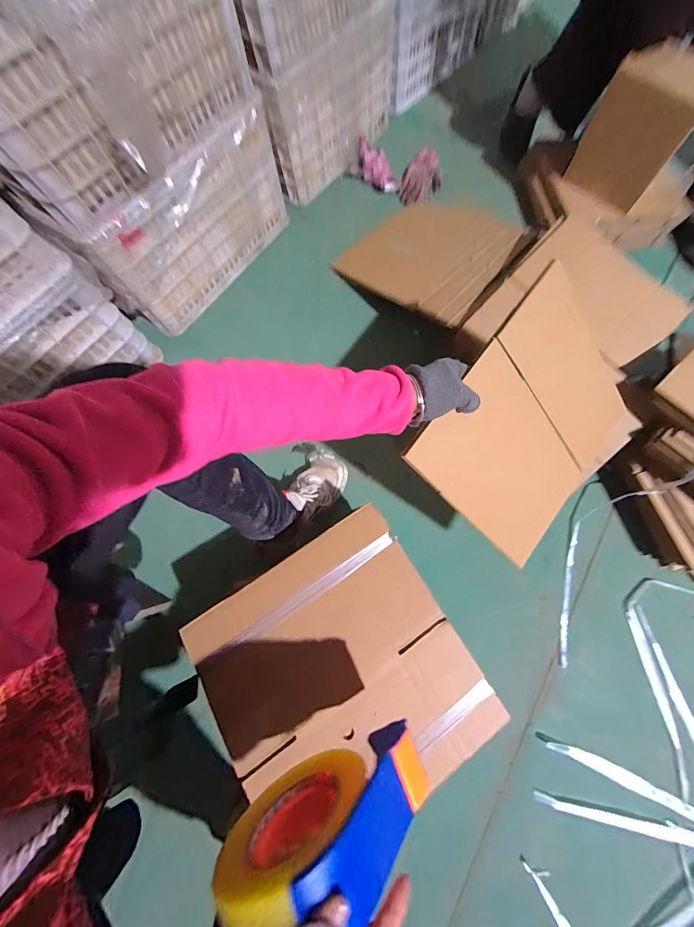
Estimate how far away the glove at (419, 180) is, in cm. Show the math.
Endpoints: (438, 158), (399, 200)
Real span ≈ 16.8 cm
Span in pixels = √((438 − 399)² + (200 − 158)²) = 57 px
Focal length ≈ 350 px
Depth = focal length × real span / span in pixels = 350 × 16.8 / 57 = 103.2 cm
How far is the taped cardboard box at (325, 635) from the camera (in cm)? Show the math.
Endpoints: (285, 559), (435, 789)
Real span ≈ 36.9 cm
Span in pixels = √((435 − 285)² + (789 − 559)²) = 275 px
Depth = focal length × real span / span in pixels = 350 × 36.9 / 275 = 47.0 cm
